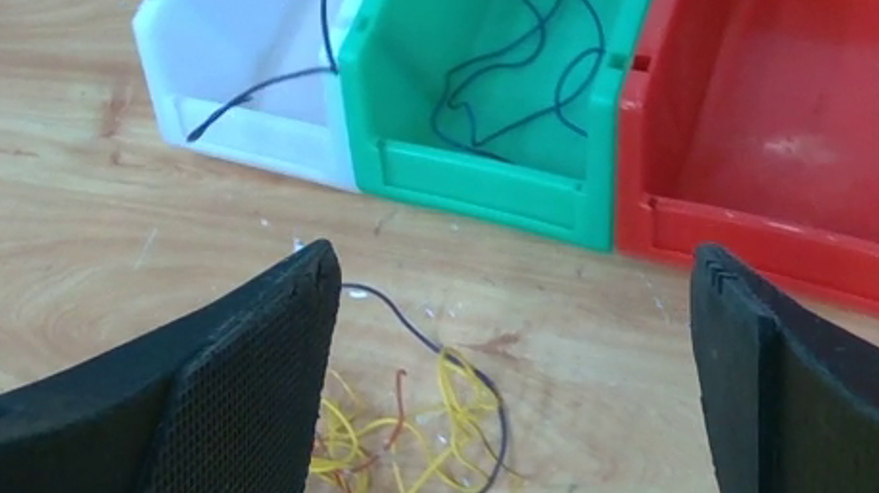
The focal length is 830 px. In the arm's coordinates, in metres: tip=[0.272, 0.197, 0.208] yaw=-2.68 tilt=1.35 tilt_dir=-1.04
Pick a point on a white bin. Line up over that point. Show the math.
White bin: at (225, 23)
Where the gripper would land: (681, 434)
Error right in the picture ≈ -0.215 m
Error up in the picture ≈ 0.204 m
Picture right, in the arm's axes = (cos(yaw), sin(yaw)) = (cos(-2.68), sin(-2.68)) = (-0.895, -0.445)
Picture up, in the arm's axes = (-sin(yaw), cos(yaw)) = (0.445, -0.895)
Move = error right × picture right + error up × picture up = -0.215 × (-0.895, -0.445) + 0.204 × (0.445, -0.895) = (0.283, -0.087) m
Goal = tip + move = (0.272, 0.197) + (0.283, -0.087) = (0.555, 0.110) m
Distance to move = √(0.283² + (-0.087)²) = 0.296 m
Lined up before moving (within 0.02 m)? 0.296 ≥ 0.02, so no
